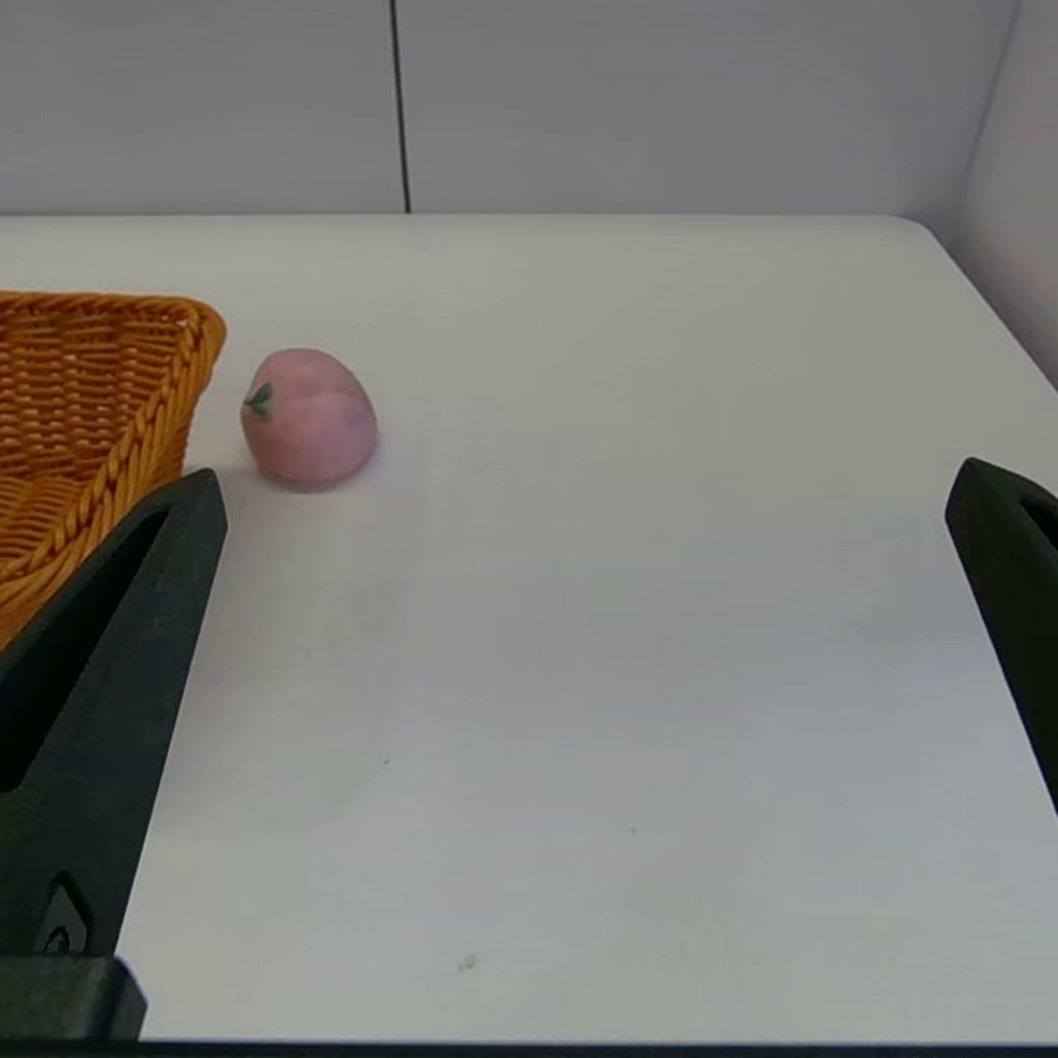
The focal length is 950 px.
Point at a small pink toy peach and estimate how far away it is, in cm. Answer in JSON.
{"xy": [310, 418], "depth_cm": 41.0}
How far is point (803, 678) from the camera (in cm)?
33.5
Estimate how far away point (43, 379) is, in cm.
40.9
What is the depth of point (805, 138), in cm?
64.0
